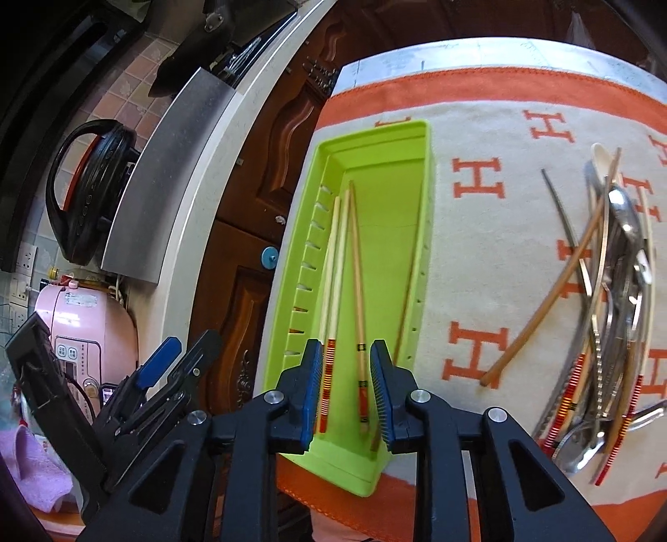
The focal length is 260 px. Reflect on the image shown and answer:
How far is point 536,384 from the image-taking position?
13.6cm

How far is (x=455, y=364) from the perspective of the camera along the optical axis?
6.81 inches

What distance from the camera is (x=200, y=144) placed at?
302 millimetres

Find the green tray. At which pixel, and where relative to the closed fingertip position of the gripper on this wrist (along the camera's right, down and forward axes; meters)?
[377,144], offset (0.030, -0.171, 0.090)

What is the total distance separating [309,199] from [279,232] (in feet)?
0.67

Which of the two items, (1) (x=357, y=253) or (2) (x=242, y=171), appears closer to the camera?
(1) (x=357, y=253)

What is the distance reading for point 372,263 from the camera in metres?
0.23

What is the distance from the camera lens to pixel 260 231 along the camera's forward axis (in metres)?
0.39

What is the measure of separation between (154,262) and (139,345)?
15.2 centimetres

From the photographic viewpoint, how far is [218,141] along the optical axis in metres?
0.28

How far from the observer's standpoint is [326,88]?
45.6 centimetres

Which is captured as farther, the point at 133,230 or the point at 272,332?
the point at 133,230

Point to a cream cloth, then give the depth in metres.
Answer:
(500, 234), 0.173 metres

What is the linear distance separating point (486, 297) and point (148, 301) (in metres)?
0.41

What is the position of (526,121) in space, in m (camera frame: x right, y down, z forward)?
(0.180, -0.163, 0.167)

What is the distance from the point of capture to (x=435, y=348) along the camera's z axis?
18.4cm

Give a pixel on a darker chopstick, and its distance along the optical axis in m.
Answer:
[357,300], 0.221 m

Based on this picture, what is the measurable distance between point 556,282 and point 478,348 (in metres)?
0.08

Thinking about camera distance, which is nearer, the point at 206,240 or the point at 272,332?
the point at 272,332

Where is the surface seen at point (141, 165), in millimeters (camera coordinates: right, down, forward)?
(-271, -159, 232)
